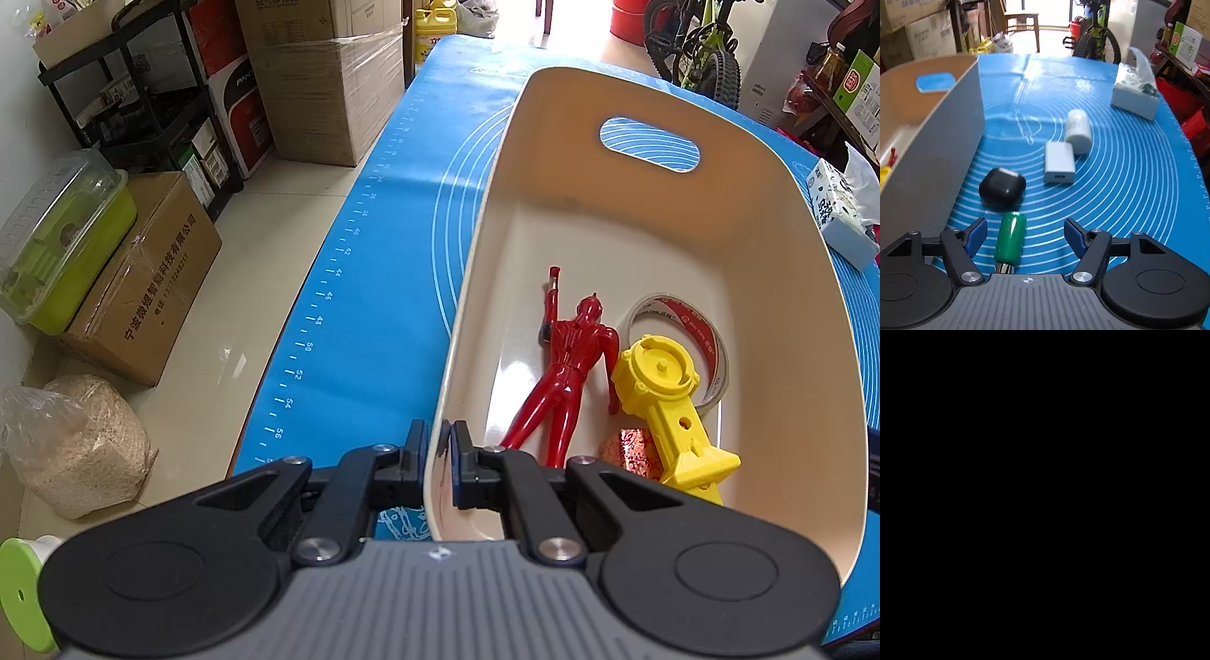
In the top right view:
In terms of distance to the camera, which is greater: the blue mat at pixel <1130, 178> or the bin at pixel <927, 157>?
The blue mat.

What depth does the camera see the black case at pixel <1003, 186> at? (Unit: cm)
20.9 cm.

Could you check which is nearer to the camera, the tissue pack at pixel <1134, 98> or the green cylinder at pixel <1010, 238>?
The green cylinder.

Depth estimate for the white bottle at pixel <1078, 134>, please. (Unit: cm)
23.2 cm.

